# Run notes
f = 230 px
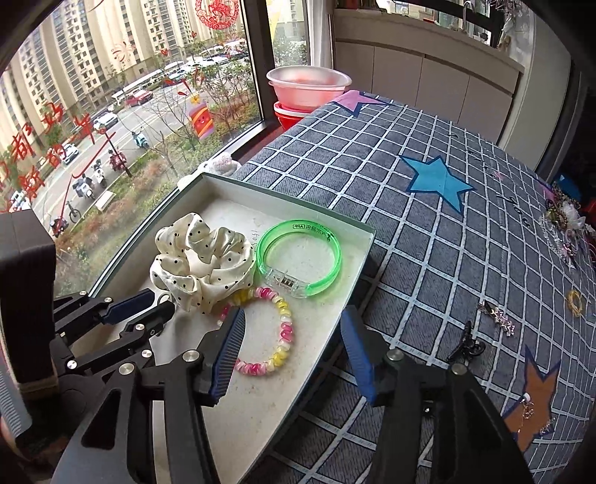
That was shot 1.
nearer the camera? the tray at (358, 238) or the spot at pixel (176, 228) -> the spot at pixel (176, 228)
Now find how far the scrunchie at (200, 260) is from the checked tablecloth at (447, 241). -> approximately 0.258 m
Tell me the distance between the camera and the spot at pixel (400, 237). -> approximately 0.225 m
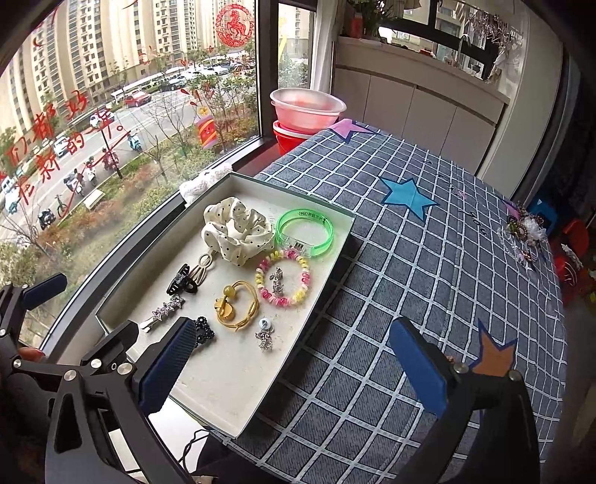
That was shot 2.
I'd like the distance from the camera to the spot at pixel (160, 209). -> approximately 0.890 m
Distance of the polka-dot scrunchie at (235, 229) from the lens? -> approximately 0.287 m
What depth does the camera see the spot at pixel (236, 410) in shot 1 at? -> approximately 0.147 m
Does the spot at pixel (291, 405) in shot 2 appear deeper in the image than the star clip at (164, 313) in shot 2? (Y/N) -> N
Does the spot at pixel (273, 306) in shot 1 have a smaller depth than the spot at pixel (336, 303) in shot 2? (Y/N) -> Y
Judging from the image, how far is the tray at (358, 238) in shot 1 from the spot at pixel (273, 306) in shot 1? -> approximately 0.098 m
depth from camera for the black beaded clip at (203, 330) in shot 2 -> approximately 0.220 m
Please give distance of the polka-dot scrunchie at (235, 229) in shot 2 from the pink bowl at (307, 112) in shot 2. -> approximately 0.913 m
